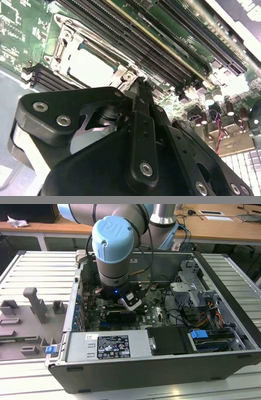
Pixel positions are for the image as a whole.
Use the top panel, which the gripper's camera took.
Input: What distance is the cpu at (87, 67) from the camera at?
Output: 6.5 inches
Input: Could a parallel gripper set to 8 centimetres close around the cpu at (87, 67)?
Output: yes
